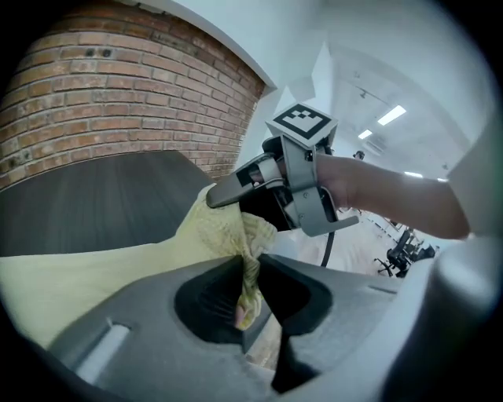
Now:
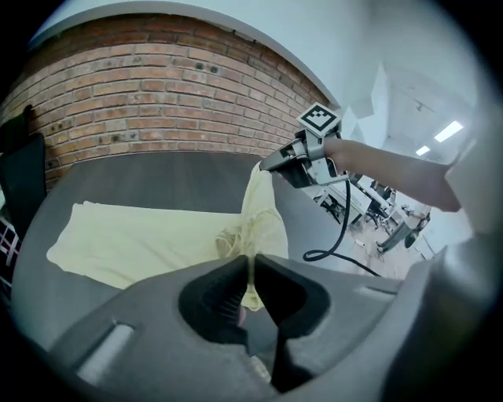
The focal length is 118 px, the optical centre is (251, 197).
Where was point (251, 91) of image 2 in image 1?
[155, 71]
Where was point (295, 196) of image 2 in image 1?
hidden
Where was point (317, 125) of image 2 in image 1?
moved
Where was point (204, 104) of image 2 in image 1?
[94, 97]
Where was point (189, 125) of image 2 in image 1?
[79, 128]
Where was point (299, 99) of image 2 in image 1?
[223, 78]
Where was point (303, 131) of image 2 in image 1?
moved
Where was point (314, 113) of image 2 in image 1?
moved
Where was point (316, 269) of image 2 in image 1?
on the gripper
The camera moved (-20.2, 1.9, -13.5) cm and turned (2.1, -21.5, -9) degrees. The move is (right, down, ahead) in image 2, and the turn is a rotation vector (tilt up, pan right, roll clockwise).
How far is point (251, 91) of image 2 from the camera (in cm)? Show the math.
Same point in image 1: (155, 71)
Lens distortion: too large to triangulate
Depth by eye ≈ 54.4 cm
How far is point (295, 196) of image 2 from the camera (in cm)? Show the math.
Same point in image 1: hidden, so can't triangulate
Depth by eye ≈ 54.2 cm
